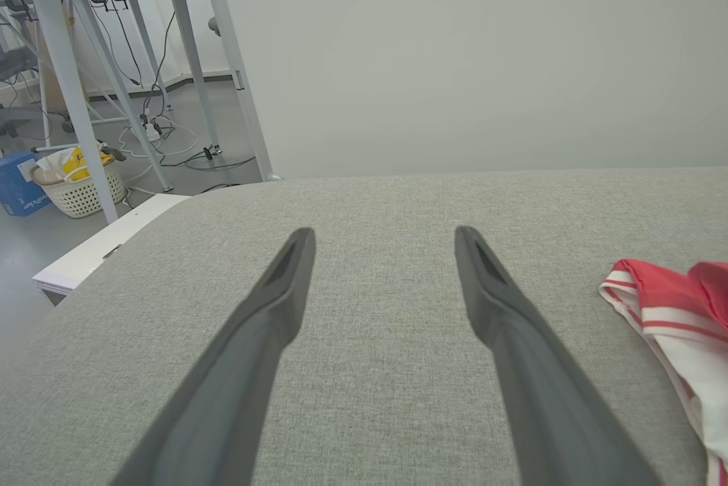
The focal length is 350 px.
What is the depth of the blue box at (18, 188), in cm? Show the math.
Real span ≈ 23.5 cm
Opposite edges: (4, 156), (29, 214)
Span in the image = √((29 - 4)² + (214 - 156)²) = 63 px
Distance = focal length × real span / span in the image = 350 × 23.5 / 63 = 130.6 cm
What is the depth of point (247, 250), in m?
0.333
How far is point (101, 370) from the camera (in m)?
0.239
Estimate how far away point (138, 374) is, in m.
0.231
